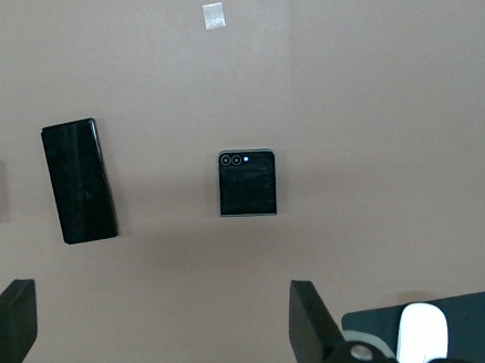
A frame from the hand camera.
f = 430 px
Seen from the wrist camera, the phone @ x=72, y=148 is offset from the fingertips by 143 mm left.
Counting only the direction the gripper points, the phone @ x=72, y=148 is ahead of the jaw tips by 390 mm.
On the wrist cam picture, the phone @ x=72, y=148 is away from where the fingers aim, vertically, by 2 mm up.
